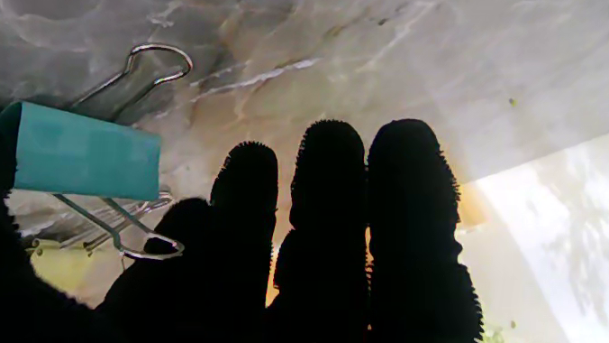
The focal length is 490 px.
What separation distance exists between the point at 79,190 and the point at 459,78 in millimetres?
168

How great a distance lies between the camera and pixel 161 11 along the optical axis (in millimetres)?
100

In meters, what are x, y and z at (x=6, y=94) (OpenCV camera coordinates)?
(-0.069, -0.018, 0.103)

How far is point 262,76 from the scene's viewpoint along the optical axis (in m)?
0.149

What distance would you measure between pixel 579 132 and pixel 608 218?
0.097 meters

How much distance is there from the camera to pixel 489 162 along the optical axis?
0.493 metres

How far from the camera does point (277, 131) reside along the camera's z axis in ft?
0.653

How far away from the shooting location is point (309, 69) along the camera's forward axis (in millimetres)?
158

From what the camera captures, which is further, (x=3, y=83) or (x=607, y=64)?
(x=607, y=64)

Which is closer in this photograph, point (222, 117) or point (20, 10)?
point (20, 10)

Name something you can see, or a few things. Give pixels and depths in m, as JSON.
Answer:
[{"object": "teal binder clip", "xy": [83, 155], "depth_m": 0.119}]

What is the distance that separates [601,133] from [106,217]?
53.4 cm

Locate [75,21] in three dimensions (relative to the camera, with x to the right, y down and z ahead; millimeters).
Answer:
(-46, -30, 91)

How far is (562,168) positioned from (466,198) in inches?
3.93

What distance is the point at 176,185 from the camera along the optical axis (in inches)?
8.46

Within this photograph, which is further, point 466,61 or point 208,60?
point 466,61

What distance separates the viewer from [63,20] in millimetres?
89

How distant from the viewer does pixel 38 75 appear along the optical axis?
10.1cm
